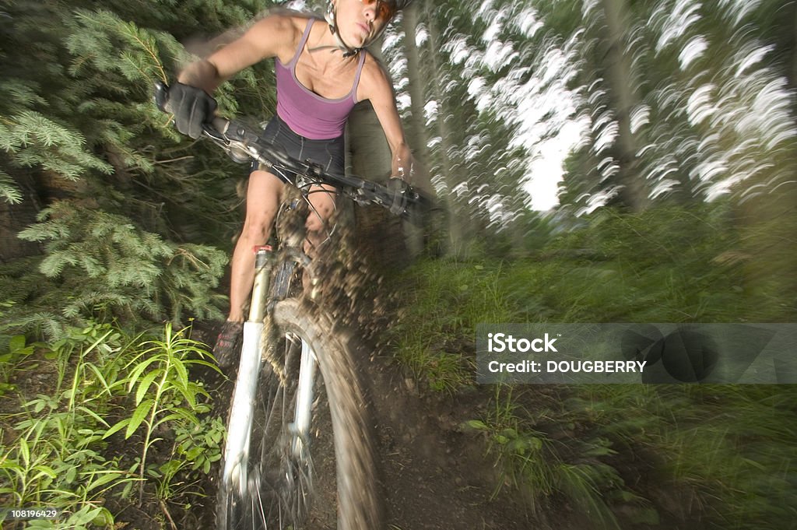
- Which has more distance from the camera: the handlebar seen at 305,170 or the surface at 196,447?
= surface at 196,447
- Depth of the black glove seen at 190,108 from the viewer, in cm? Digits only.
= 67.3
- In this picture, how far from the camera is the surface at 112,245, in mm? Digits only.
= 996
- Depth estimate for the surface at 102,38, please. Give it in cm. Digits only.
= 92.4
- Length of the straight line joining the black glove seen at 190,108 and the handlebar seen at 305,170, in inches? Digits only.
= 8.7
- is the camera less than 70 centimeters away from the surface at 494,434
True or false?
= false
